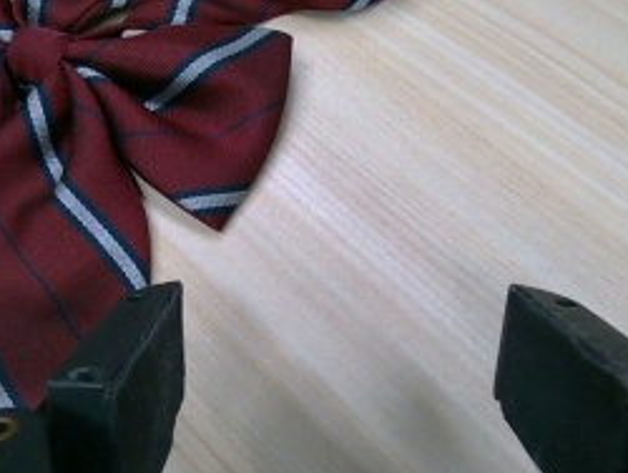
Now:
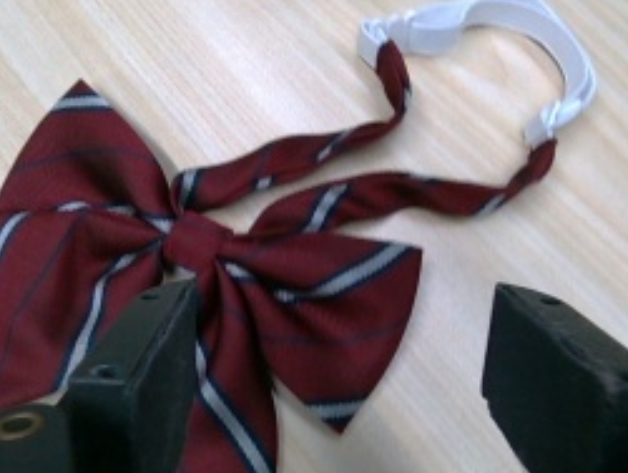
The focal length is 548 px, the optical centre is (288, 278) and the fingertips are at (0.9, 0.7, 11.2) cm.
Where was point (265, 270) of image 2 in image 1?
[115, 65]
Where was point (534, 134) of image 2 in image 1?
out of view
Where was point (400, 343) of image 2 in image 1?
[278, 134]
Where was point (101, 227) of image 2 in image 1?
out of view
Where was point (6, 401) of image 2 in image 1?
out of view
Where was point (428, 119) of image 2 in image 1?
out of view
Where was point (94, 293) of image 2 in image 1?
out of view
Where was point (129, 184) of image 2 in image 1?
out of view
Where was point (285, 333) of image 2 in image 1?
[144, 127]
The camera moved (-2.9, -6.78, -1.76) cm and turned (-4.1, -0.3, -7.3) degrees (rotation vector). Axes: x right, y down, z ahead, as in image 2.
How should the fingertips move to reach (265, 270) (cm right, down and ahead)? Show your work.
In image 1: (115, 65)
Lens distortion: small
Without the rotation = (115, 65) rotated by (4.1, 0.3, 7.3) degrees = (144, -2)
Shift in y = -2 - 270 = -272 px
Pixels from centre = -2 - 278 = -280 px
Depth = (focal length * move down - pixels from centre * move ahead) / shift = (548 * (-6.78) - (-280) * (-1.76)) / (-272) = (-3715.44 - 492.8) / (-272) = -4208.24 / (-272) = 15.5 cm
Right of the camera = (x - centre x) * depth / focal length = (265 - 288) * 15.5 / 548 = -0.7 cm
Down from the camera = (y - centre y) * depth / focal length = (270 - 278) * 15.5 / 548 = -0.2 cm
Offset = (right, down, depth) - fingertips = (-0.7, -0.2, 15.5) - (0.9, 0.7, 11.2) = (-1.6, -0.9, 4.3) cm
Between the fingers? no
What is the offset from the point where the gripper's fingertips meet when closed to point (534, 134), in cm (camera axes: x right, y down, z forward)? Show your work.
In image 1: out of view, so can't triangulate
Estimated depth ≈ 18.0 cm
Right of the camera = (x - centre x) * depth / focal length = (534 - 288) * 18.0 / 548 = 8.1 cm
Down from the camera = (y - centre y) * depth / focal length = (134 - 278) * 18.0 / 548 = -4.7 cm
Offset = (right, down, depth) - fingertips = (8.1, -4.7, 18.0) - (0.9, 0.7, 11.2) = (7.2, -5.4, 6.8) cm
Between the fingers? no
